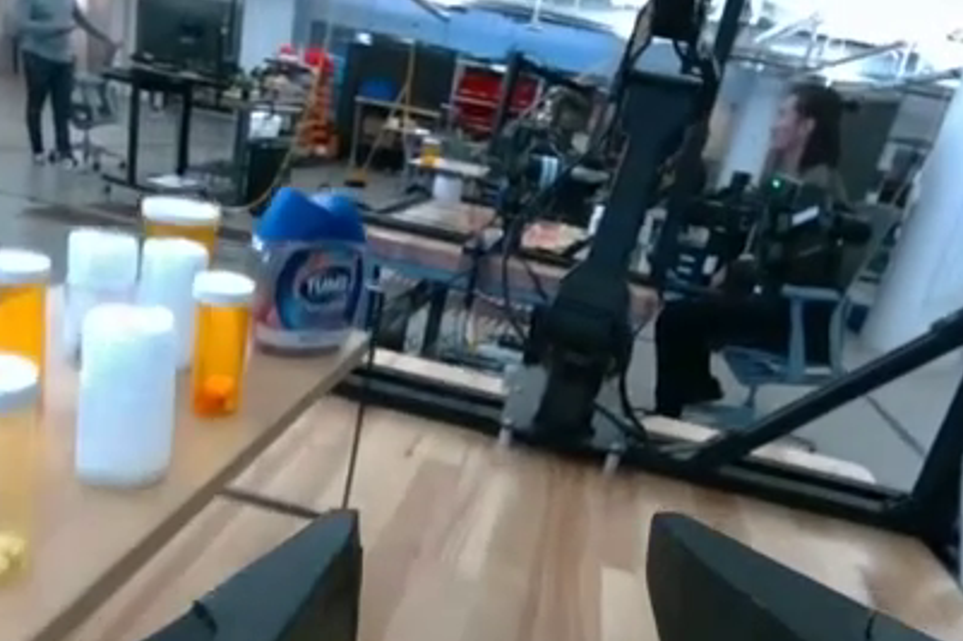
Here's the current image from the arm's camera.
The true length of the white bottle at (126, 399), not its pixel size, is 0.065m.
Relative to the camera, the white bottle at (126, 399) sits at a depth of 0.271m.
